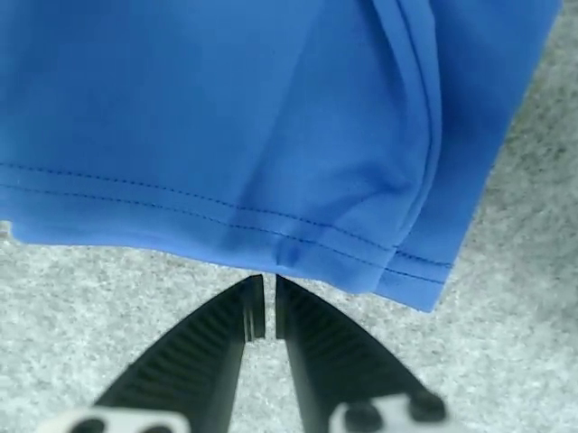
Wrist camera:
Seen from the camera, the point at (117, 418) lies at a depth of 7.3 centimetres.
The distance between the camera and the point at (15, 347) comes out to 16.5 centimetres.
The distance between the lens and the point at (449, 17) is 11.4 centimetres.
